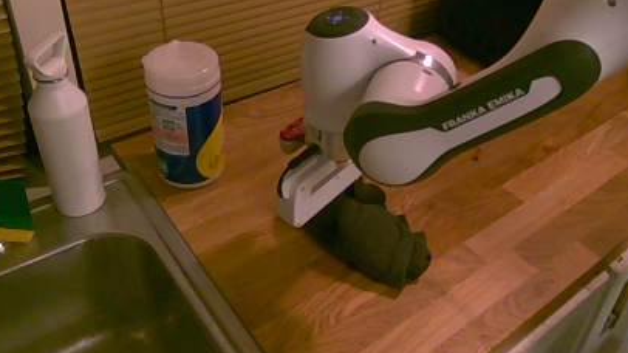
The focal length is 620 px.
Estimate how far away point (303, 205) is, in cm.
75.0
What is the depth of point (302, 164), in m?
0.74
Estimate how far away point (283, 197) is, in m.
0.74
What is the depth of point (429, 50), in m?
0.68
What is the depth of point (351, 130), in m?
0.62
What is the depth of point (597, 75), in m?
0.54
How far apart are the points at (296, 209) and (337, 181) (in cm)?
7.4
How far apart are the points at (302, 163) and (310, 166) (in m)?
0.01
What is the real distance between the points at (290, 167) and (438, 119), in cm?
21.7
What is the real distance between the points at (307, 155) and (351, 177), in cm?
10.1
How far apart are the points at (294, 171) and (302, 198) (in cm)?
3.7
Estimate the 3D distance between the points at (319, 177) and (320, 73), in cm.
14.5
